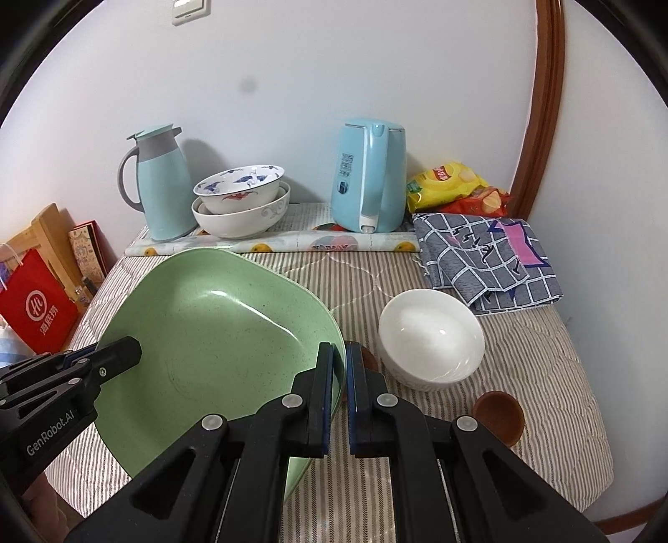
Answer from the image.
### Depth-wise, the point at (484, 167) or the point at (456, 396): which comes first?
point at (456, 396)

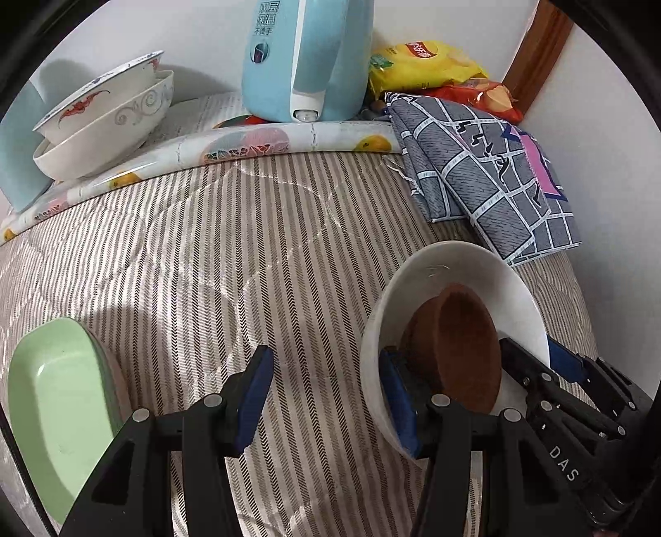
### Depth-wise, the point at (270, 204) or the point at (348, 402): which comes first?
point at (348, 402)

